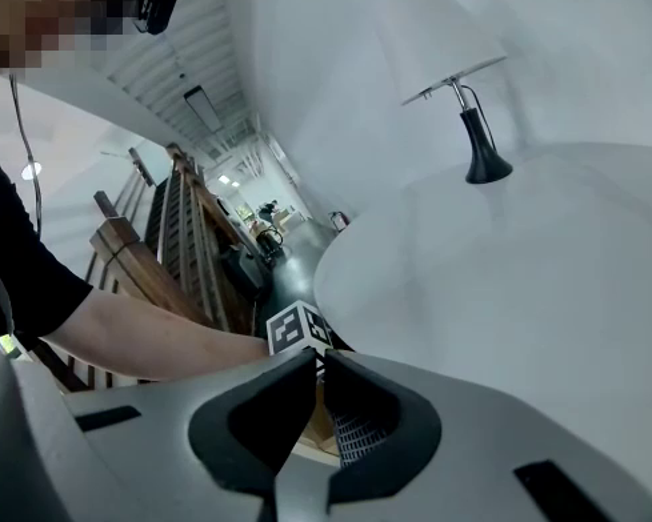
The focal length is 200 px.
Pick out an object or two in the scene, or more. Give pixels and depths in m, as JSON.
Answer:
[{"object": "lamp", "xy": [463, 91], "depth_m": 0.253}]

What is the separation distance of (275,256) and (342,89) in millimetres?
3120

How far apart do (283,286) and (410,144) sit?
6.891 feet

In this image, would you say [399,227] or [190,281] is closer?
[399,227]

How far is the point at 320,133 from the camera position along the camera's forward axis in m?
1.286

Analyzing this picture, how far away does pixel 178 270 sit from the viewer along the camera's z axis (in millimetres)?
1121

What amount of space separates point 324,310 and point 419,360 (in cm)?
15.7

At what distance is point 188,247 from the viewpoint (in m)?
1.422

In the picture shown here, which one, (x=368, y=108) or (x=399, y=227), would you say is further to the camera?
(x=368, y=108)

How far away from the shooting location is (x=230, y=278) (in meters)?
2.032

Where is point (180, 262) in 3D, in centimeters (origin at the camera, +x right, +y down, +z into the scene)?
(-97.5, 2.0, 116.9)

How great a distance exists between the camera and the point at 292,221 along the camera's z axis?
13.525 feet

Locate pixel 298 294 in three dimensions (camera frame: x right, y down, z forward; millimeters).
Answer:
(-296, 361, 2091)

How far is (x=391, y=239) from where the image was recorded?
352 millimetres

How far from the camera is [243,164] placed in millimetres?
3641

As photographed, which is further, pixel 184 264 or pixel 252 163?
pixel 252 163

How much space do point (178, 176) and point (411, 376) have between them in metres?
2.780

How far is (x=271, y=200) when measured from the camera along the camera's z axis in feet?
12.885
